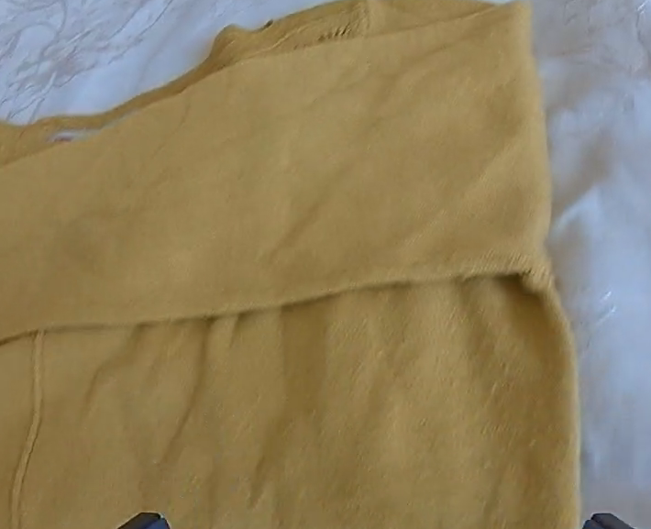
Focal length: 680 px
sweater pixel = column 234, row 361
